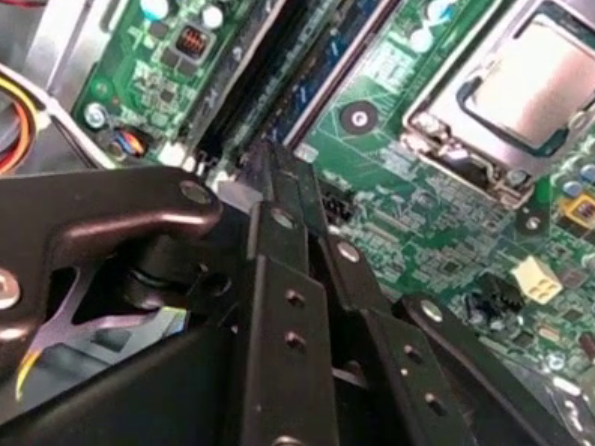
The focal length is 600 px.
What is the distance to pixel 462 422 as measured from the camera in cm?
9.0

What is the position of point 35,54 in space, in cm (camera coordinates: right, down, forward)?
(-8.4, -5.4, 18.2)

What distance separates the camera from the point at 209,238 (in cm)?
11.7

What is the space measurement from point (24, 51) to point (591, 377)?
252mm

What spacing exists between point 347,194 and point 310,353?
12.8 centimetres

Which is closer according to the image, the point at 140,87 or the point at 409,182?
the point at 140,87

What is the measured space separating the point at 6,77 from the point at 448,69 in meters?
0.13

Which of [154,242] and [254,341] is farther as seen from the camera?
[154,242]

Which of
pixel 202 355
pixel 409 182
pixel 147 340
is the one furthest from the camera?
pixel 147 340

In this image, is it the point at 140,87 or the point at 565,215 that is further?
the point at 565,215

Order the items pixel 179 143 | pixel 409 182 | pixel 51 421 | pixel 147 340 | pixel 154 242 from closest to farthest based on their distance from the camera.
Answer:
pixel 51 421, pixel 154 242, pixel 179 143, pixel 409 182, pixel 147 340

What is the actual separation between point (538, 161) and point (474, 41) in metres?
0.05

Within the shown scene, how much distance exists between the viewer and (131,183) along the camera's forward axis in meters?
0.11

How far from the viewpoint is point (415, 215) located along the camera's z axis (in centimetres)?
21.6

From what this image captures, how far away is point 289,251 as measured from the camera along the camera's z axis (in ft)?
0.38

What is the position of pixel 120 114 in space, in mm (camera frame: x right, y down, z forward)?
(-58, -35, 190)

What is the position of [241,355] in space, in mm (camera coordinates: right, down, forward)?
(-8, 18, 81)

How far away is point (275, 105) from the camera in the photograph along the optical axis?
188 millimetres

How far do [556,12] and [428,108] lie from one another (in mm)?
43

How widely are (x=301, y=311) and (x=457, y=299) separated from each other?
15.6 centimetres

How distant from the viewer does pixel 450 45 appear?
18.3 cm

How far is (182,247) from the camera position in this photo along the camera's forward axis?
11.1 centimetres

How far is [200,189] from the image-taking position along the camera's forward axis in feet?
0.40
